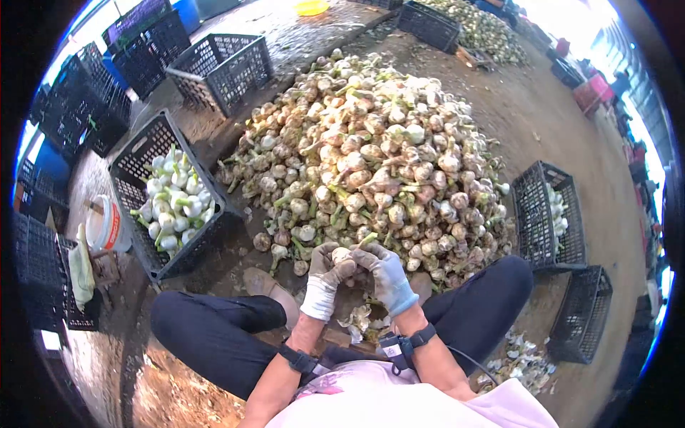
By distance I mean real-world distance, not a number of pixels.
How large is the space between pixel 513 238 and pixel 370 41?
51.25 inches

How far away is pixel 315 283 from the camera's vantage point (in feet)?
1.187

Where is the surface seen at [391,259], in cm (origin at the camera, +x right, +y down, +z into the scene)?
(8.3, 7.8, 38.4)

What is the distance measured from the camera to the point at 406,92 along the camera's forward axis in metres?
0.607

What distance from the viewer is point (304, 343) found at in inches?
12.38

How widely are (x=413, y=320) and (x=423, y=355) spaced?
0.066m

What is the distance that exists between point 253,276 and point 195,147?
528mm

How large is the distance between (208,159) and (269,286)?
0.500 meters

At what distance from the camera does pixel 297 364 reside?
0.964 ft

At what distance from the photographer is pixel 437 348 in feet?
0.957

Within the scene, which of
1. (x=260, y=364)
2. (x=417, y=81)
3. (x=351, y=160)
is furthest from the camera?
(x=417, y=81)

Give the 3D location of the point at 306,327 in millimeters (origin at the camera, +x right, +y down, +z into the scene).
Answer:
(-65, 184, 327)

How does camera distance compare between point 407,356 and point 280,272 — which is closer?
point 407,356

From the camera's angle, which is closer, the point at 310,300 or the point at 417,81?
the point at 310,300

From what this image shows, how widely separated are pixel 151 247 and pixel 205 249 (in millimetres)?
188

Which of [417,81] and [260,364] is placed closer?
[260,364]

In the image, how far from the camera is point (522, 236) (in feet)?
2.273

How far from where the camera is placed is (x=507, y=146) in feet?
2.823

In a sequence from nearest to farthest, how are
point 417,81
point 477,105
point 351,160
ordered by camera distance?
point 351,160, point 417,81, point 477,105

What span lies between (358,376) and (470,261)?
47.8cm

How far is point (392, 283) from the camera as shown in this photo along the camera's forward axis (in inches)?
13.61

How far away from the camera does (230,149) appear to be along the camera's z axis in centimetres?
71.2

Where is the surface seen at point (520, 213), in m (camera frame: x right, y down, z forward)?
(0.747, -0.014, 0.718)
